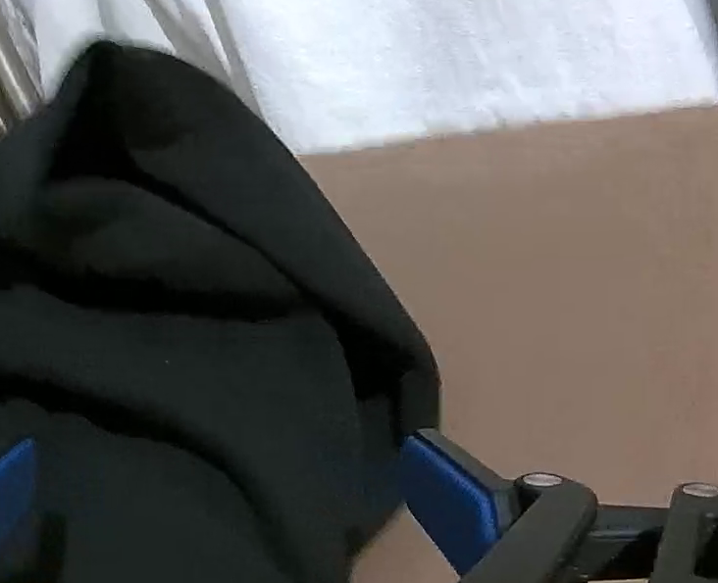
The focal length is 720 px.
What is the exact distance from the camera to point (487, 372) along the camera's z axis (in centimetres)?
29.1

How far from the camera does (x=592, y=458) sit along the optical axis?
0.801 feet

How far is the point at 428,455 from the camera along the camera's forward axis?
0.124 metres

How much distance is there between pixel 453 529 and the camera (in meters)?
0.113

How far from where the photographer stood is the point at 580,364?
0.279 meters

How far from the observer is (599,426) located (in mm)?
254
